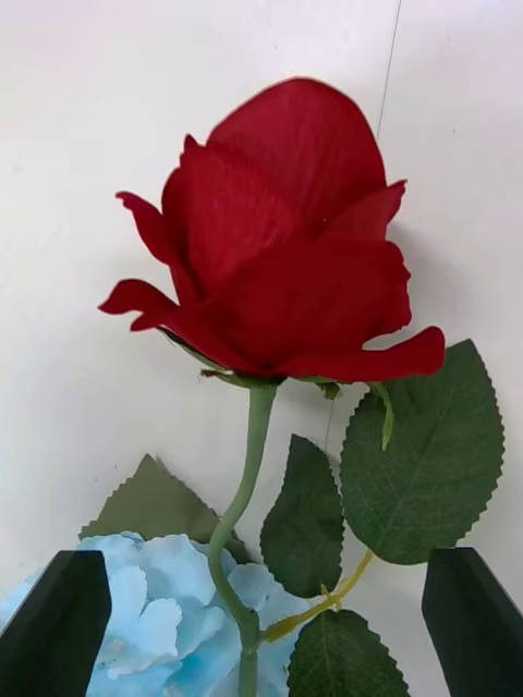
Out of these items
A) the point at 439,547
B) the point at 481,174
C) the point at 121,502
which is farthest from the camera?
the point at 121,502

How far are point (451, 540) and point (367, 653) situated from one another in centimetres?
3.7

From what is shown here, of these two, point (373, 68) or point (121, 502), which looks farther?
point (121, 502)

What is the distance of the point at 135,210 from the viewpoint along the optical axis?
0.363 ft

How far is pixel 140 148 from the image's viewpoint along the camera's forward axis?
0.18m

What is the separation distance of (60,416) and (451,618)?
188 mm

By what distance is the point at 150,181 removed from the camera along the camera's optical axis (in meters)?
0.18

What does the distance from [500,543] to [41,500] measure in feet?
0.71

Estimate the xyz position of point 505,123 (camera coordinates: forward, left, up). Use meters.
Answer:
(0.133, -0.078, 0.071)

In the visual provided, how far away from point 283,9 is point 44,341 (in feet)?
0.58

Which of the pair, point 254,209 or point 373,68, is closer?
point 254,209

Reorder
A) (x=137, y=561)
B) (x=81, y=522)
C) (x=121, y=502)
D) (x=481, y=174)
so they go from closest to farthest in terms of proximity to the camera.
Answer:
1. (x=481, y=174)
2. (x=137, y=561)
3. (x=121, y=502)
4. (x=81, y=522)

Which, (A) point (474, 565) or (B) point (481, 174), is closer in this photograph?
(A) point (474, 565)

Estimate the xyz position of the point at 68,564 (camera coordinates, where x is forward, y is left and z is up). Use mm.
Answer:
(94, 42, -48)

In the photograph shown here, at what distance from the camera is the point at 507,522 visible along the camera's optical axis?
14.8 cm

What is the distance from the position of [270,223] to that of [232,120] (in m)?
0.03

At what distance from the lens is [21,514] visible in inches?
9.21

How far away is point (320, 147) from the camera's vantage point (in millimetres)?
91

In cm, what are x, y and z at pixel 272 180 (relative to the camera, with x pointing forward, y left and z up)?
(9.1, -0.4, 3.6)

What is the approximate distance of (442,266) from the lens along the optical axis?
14.5 cm

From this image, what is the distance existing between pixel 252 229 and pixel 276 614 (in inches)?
5.58

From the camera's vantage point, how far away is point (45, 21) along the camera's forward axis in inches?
7.43

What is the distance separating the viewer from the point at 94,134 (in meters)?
0.19
